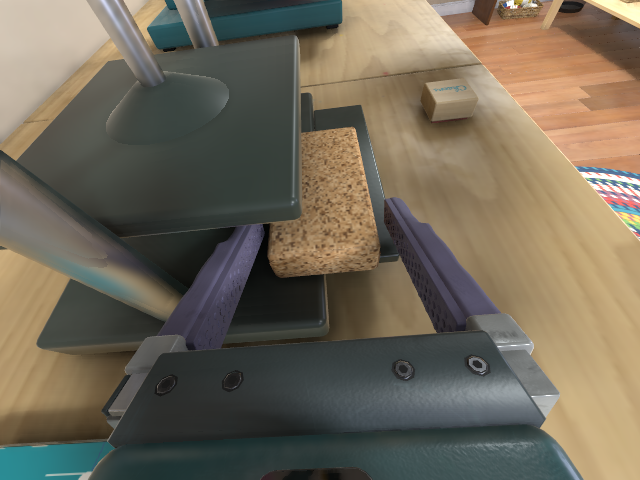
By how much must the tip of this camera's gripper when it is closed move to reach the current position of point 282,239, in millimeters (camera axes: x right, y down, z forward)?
(-22, 15, -25)

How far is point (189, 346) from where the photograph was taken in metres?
0.08

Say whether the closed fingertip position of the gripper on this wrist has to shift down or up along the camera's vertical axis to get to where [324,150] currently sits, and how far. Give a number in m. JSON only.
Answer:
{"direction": "up", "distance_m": 0.048}

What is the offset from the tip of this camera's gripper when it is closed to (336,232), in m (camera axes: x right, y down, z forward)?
(0.008, 0.011, -0.026)

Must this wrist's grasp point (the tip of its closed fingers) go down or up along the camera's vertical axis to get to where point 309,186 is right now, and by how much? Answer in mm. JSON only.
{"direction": "up", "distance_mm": 19}

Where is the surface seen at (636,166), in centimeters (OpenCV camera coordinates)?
(164.5, -38.2, 132.7)

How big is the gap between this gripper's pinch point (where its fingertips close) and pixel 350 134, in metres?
0.07

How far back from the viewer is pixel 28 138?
350 mm

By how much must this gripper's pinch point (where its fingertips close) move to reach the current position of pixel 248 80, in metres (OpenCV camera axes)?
(-0.051, -0.094, 0.008)

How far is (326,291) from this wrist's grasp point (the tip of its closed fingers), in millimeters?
51

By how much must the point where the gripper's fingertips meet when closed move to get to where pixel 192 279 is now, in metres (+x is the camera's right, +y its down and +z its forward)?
(-0.085, 0.041, 0.000)

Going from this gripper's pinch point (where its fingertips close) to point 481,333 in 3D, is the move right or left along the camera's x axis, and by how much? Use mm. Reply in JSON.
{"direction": "right", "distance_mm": 36}

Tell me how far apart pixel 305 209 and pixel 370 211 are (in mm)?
38

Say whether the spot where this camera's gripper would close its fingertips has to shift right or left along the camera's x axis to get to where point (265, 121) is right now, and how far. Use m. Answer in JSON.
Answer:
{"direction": "left", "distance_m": 0.033}

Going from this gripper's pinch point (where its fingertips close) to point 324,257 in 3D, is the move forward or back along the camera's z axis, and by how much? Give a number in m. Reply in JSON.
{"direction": "back", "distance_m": 0.028}

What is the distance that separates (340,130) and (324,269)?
0.11 m

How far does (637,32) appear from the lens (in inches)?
81.72

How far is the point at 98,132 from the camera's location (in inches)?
6.18

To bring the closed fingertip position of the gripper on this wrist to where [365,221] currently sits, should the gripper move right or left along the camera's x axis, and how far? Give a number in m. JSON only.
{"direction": "right", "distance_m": 0.024}

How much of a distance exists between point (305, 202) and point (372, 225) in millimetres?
43
